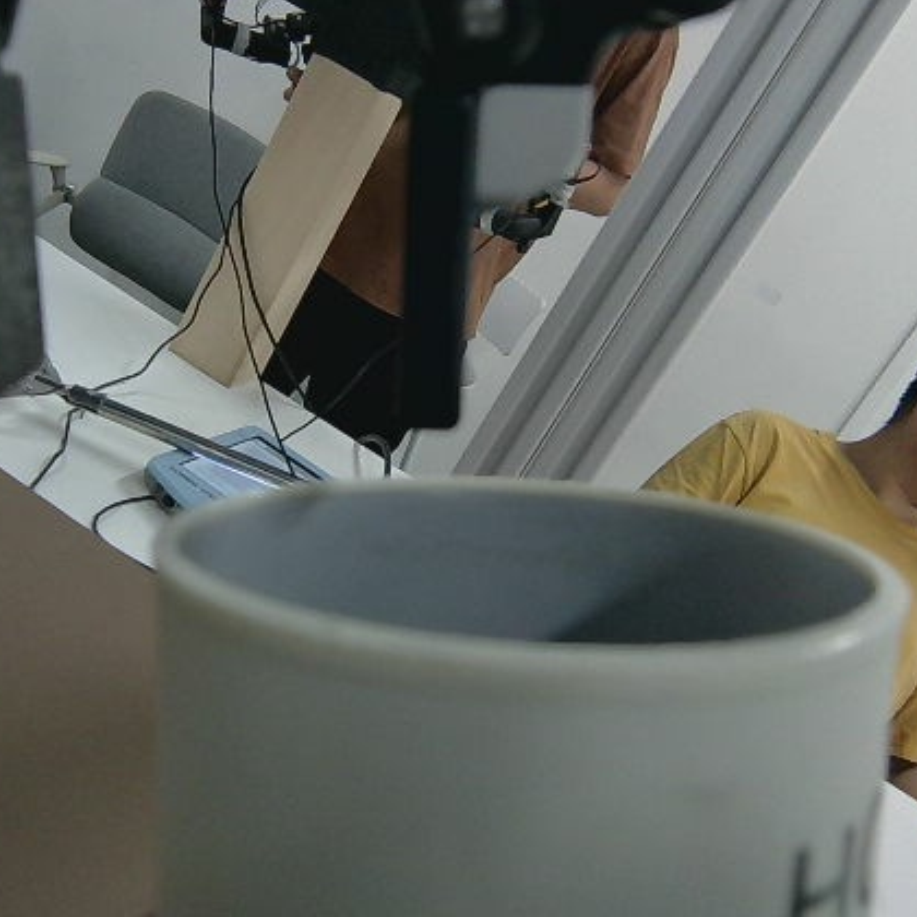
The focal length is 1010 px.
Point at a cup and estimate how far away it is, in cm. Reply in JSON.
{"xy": [457, 697], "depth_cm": 8.8}
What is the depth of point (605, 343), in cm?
47.8
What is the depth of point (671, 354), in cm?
47.0
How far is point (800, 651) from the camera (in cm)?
9.4
